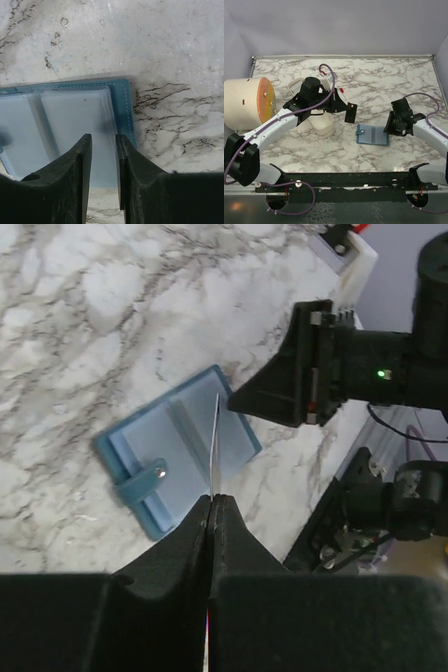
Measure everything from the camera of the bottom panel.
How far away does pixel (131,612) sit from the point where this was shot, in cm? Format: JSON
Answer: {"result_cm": 4.0}
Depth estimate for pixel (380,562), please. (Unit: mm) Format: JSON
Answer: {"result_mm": 595}
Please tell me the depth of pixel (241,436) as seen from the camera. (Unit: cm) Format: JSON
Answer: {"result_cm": 43.2}
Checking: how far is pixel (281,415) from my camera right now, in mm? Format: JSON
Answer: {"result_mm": 358}
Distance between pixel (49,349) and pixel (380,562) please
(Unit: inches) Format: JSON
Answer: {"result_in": 20.6}
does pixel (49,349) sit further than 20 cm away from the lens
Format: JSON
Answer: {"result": true}
